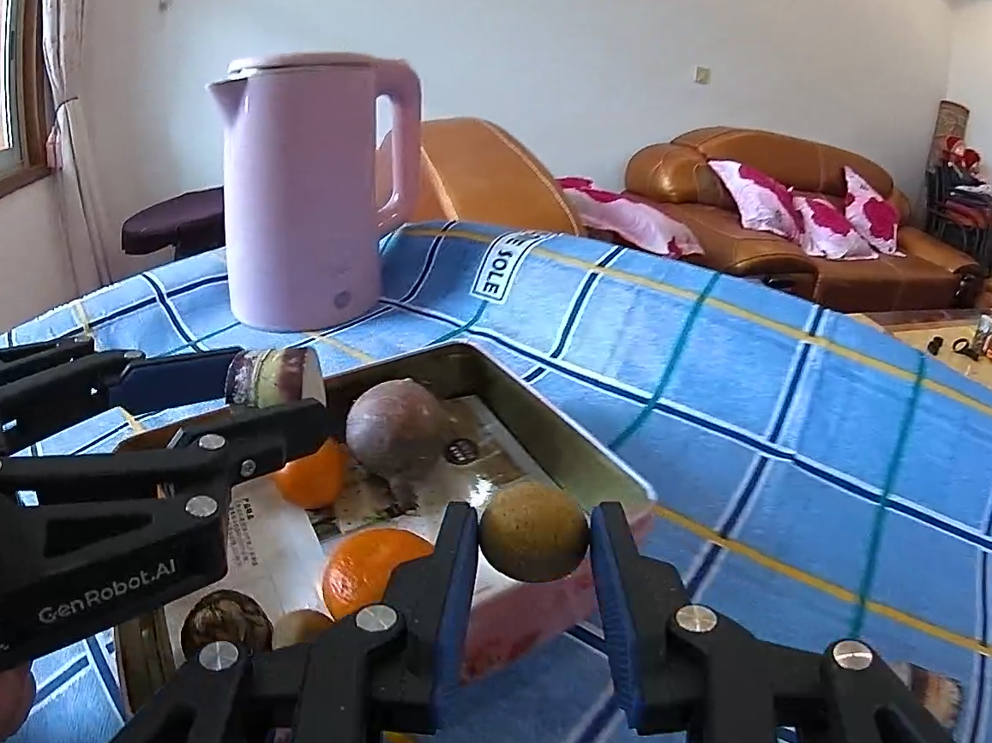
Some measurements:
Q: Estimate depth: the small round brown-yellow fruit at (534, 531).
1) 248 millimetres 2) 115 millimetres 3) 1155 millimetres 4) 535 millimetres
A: 2
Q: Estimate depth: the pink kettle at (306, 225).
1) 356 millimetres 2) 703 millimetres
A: 1
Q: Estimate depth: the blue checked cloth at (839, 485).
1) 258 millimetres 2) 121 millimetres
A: 1
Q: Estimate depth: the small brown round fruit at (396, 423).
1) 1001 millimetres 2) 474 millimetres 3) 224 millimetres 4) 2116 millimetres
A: 3
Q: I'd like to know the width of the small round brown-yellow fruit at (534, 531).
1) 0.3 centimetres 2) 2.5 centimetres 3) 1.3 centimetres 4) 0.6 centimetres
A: 2
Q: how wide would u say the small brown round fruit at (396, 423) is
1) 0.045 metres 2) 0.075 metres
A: 1
